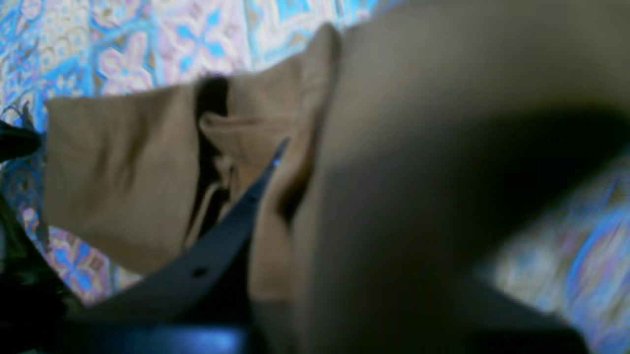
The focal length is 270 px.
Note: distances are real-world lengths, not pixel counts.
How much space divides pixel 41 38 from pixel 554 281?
52.3 centimetres

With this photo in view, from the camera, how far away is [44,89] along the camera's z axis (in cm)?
29.4

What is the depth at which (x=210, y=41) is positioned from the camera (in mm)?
234

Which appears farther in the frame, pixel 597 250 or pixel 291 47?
pixel 291 47

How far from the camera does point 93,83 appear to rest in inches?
10.75

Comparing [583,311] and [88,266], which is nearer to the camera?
[583,311]

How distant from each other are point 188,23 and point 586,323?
1.195ft

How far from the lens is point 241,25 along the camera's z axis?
0.226 meters

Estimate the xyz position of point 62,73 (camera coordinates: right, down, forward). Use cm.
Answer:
(-27.2, -11.2, 28.7)

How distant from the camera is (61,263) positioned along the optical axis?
27.1cm

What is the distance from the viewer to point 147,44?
0.831 feet

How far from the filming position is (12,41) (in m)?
0.315

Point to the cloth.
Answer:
(123, 167)

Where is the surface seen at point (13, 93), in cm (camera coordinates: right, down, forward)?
(-35.5, -9.9, 31.1)

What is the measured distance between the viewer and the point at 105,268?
0.253 metres

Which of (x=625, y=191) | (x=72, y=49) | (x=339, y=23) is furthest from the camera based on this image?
(x=72, y=49)

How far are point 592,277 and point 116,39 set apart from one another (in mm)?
426

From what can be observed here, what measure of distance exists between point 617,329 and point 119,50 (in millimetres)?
441
